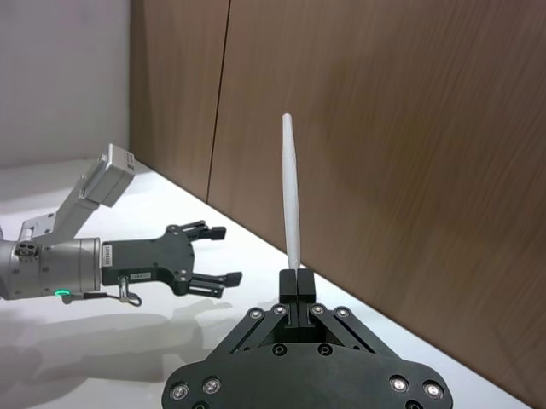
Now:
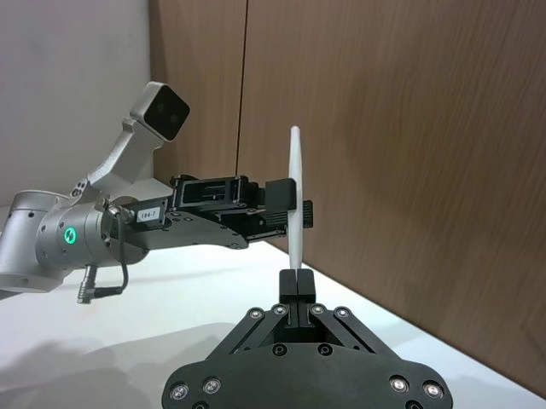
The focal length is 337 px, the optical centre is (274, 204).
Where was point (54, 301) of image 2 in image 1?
hidden
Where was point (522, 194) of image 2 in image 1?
[480, 187]
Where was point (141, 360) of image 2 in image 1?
[102, 330]
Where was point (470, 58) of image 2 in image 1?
[442, 52]
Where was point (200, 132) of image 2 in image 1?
[178, 110]
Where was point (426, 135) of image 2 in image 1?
[397, 126]
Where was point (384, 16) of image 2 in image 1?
[365, 5]
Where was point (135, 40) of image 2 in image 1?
[115, 9]
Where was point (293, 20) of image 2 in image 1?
[277, 1]
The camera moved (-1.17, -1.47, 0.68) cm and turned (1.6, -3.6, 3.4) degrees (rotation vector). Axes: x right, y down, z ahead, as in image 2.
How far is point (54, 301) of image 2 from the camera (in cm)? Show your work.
Same point in image 1: hidden, so can't triangulate
Depth by eye ≈ 50.4 cm
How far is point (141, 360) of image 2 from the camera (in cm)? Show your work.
Same point in image 1: (102, 330)
Lens distortion: small
Without the rotation = (102, 330) rotated by (-1.6, 3.6, -3.4) degrees = (134, 346)
Disparity in y = 346 - 360 = -14 px
Pixels from centre = 346 - 204 = 142 px
Depth = (focal length · move down - pixels from centre · move ahead) / disparity = (337 · (-1.47) - 142 · 0.68) / (-14) = (-495.39 - 96.56) / (-14) = -591.95 / (-14) = 42.3 cm
